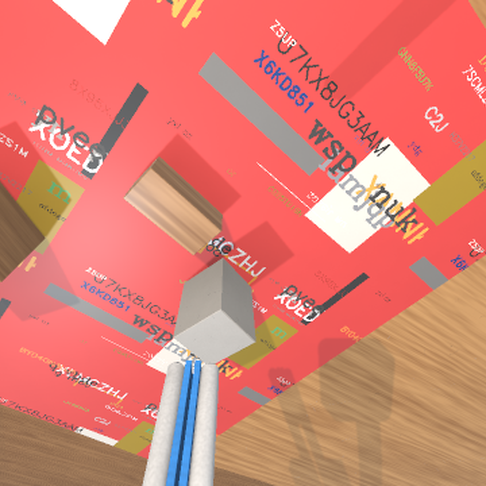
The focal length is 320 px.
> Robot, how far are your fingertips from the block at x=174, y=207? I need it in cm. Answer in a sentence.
The block at x=174, y=207 is located 9.7 cm from the end effector's fingertips.
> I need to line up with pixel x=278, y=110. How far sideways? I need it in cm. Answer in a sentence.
The side offset from the fingertips to pixel x=278, y=110 works out to 3.6 cm right.
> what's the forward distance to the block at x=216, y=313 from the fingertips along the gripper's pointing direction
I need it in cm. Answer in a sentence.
The approach-axis offset between the TCP and the block at x=216, y=313 is 6.5 cm.
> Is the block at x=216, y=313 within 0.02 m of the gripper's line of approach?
no
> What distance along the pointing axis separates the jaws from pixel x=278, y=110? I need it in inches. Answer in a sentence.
Ignoring sideways offset, pixel x=278, y=110 is ahead of the fingertips along the approach axis by 4.7 in.
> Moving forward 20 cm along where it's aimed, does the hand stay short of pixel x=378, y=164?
no
